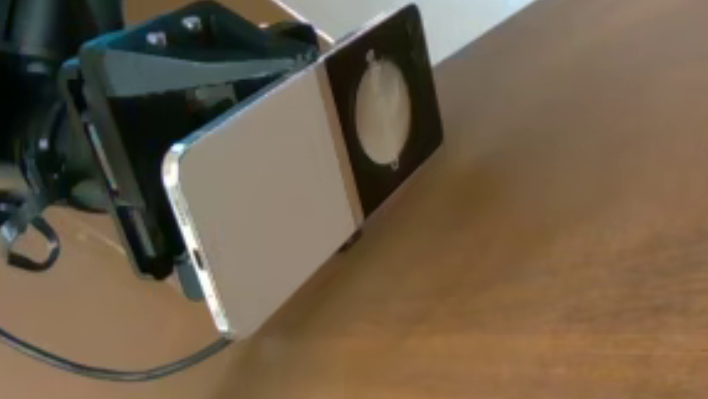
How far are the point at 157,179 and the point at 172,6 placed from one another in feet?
2.725

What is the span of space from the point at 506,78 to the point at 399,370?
343mm

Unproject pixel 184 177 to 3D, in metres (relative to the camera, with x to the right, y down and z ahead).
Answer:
(-0.051, -0.007, 0.246)

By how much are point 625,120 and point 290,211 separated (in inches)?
12.66

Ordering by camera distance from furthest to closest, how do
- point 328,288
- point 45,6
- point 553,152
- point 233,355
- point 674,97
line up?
1. point 233,355
2. point 328,288
3. point 553,152
4. point 674,97
5. point 45,6

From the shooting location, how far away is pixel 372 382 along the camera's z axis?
24.52 inches

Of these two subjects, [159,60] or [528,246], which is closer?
[159,60]

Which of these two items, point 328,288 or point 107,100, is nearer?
point 107,100

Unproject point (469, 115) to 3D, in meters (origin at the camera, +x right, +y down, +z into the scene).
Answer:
(0.119, -0.087, 0.824)

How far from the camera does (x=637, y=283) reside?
1.358ft

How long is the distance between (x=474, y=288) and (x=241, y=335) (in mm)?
328

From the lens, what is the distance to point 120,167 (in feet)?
1.077

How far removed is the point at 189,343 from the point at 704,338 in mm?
774

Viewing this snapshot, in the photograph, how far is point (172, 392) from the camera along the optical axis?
100.5 centimetres

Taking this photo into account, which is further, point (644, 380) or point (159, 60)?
point (644, 380)

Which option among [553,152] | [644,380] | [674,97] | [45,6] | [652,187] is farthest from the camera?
[553,152]

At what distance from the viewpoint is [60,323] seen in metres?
0.979

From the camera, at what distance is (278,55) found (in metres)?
0.298

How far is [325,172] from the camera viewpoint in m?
0.305

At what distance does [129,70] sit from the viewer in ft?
1.005

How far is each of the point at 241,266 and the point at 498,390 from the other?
24.8 cm

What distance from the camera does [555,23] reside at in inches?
30.29

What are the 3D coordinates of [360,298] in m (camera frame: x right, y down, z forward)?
(0.006, 0.094, 0.768)
